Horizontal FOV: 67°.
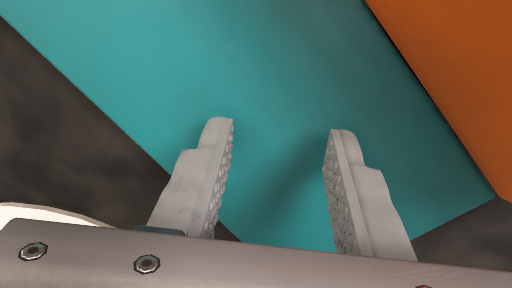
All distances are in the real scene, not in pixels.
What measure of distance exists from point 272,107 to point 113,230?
0.11 meters

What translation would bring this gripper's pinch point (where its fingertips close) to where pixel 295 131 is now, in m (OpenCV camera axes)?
(0.009, -0.006, 0.016)

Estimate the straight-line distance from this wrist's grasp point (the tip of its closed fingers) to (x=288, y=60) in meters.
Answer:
0.04

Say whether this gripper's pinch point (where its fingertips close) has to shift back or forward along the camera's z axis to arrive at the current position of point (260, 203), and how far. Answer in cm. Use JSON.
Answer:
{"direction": "forward", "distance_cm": 3.7}

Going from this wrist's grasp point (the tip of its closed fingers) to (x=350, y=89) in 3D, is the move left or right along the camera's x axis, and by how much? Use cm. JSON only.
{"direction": "right", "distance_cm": 3.1}

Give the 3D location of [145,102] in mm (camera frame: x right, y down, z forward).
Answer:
(-51, -19, 178)

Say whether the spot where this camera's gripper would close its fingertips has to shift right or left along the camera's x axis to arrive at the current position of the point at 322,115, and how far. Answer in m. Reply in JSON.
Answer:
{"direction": "right", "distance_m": 0.020}

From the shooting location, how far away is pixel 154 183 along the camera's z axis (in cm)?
23.6

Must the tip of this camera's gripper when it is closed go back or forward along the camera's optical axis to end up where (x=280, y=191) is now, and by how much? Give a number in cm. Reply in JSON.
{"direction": "forward", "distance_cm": 3.3}

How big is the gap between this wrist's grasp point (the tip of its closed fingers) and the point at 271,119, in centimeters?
1.8

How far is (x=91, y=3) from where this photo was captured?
0.16m

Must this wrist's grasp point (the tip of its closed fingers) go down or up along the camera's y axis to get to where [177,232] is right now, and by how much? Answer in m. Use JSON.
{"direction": "down", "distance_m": 0.021}

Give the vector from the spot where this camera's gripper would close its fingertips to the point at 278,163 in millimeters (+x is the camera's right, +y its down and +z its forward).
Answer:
(1, 9, 25)

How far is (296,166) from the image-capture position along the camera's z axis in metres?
0.19

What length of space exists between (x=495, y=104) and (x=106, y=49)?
0.15m

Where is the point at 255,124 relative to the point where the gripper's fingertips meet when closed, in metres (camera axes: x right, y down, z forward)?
(-0.010, -0.009, 0.016)

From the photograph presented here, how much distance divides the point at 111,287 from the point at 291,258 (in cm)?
3.2

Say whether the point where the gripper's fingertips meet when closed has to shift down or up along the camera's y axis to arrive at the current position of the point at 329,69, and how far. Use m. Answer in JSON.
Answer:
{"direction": "up", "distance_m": 0.032}

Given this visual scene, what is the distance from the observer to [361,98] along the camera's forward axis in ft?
0.56

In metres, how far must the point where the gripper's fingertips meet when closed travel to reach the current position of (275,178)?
0.03
